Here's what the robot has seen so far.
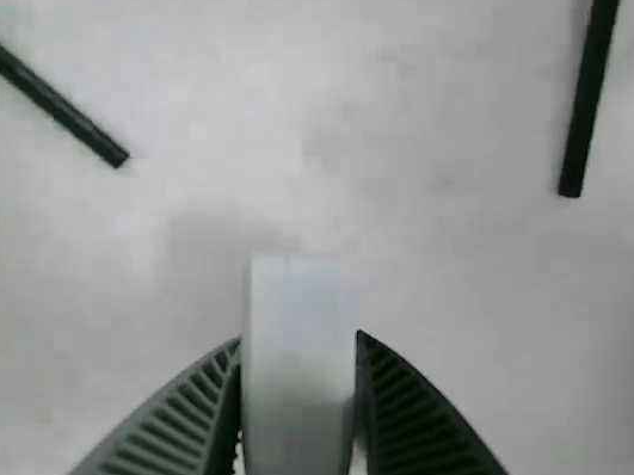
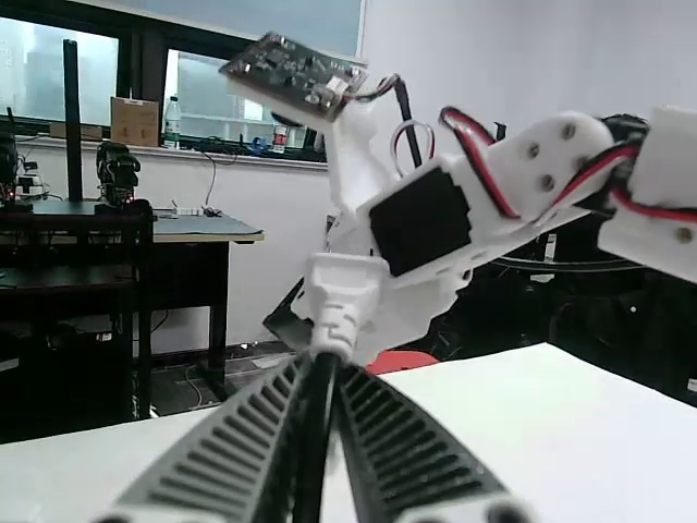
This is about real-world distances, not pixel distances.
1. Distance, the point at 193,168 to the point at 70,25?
63.4 cm.
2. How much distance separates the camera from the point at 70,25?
175.0 cm.
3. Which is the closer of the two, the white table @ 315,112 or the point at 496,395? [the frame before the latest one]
The white table @ 315,112.
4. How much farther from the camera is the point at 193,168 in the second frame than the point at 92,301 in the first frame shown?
182.6 cm.
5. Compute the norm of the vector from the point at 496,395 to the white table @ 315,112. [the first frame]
10.9 cm.
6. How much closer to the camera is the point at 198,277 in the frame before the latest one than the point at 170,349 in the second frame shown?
189.7 cm.
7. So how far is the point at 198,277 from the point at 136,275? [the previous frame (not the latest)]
1.6 cm.
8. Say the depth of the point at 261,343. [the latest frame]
223.8 cm.
